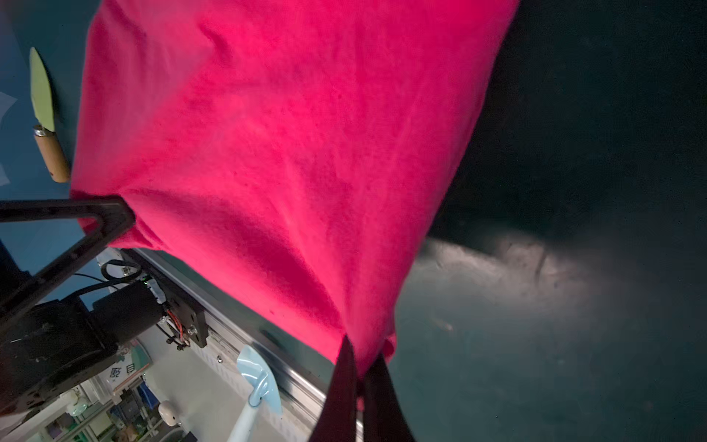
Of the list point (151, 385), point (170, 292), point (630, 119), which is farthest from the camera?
point (151, 385)

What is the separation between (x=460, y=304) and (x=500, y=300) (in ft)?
0.062

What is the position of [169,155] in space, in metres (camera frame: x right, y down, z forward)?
(-0.098, -0.028, 0.132)

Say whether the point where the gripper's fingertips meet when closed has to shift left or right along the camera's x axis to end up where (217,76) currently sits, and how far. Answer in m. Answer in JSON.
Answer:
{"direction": "left", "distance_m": 0.060}

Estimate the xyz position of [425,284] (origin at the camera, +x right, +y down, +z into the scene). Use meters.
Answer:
(0.040, 0.038, 0.136)

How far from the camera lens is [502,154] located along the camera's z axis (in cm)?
9.9

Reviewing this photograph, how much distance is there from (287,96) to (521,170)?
0.313ft

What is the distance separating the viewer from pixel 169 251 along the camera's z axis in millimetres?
140

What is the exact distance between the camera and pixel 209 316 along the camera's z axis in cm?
30.0

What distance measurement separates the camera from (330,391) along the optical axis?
0.067m

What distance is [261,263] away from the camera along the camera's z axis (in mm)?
115

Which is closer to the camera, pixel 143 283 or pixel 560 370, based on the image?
pixel 560 370

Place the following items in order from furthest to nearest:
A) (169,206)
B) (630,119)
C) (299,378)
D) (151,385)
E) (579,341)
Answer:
(151,385)
(299,378)
(169,206)
(579,341)
(630,119)

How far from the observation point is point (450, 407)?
15.5cm

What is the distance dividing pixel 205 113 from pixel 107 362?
12.93 inches

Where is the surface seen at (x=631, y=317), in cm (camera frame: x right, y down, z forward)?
(10.7, 3.9, 9.5)

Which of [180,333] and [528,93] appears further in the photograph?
[180,333]

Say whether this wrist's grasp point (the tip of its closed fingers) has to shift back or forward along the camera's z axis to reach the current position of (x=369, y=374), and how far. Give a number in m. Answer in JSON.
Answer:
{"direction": "back", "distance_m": 0.022}

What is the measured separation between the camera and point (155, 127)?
0.429 ft

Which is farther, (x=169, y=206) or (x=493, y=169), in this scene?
(x=169, y=206)

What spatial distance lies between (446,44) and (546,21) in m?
0.032

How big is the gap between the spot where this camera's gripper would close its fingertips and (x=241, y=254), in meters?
0.064

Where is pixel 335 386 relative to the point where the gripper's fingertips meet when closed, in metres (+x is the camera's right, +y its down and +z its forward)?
(-0.004, -0.005, -0.026)

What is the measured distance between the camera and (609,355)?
0.102m

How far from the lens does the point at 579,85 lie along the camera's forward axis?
0.082 meters

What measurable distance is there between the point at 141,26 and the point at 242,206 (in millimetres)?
120

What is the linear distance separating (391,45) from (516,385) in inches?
6.33
